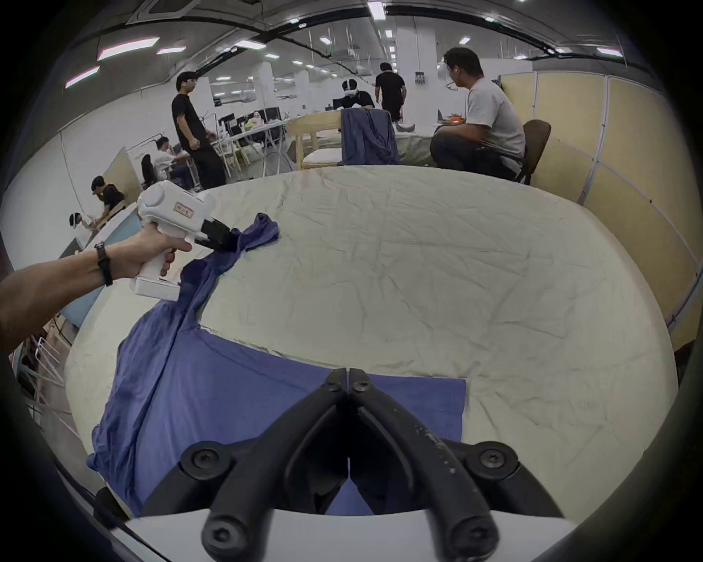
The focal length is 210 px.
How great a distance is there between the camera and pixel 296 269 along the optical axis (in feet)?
1.128

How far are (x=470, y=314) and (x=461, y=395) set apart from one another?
112 mm

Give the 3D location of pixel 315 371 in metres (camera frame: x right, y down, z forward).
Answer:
(-0.042, 0.103, 0.221)

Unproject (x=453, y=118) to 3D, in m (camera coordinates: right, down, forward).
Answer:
(2.900, -4.662, 4.251)

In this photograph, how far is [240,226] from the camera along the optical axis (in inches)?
19.05

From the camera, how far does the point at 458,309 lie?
0.256 m

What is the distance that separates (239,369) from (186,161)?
414.0 cm

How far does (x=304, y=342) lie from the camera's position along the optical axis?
25.0cm

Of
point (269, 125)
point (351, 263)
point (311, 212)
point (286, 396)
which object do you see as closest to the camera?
point (286, 396)

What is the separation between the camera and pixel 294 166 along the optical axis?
5.825ft

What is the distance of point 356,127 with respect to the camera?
0.762 meters

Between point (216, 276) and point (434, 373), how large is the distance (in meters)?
0.403

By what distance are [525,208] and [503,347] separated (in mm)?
496

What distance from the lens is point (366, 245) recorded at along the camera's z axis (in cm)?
36.7

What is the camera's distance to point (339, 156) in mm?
1066

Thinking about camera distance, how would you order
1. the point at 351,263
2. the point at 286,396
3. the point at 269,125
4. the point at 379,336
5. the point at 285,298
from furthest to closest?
the point at 269,125 → the point at 351,263 → the point at 285,298 → the point at 379,336 → the point at 286,396

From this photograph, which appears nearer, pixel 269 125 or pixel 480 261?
pixel 480 261

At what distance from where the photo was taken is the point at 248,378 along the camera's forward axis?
0.714ft

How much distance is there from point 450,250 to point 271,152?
6.076 feet

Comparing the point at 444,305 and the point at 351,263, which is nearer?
the point at 444,305

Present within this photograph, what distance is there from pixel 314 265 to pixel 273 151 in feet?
5.744

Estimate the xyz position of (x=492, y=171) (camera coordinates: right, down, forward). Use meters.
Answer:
(0.722, -0.567, 0.807)

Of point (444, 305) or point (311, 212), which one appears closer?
point (444, 305)
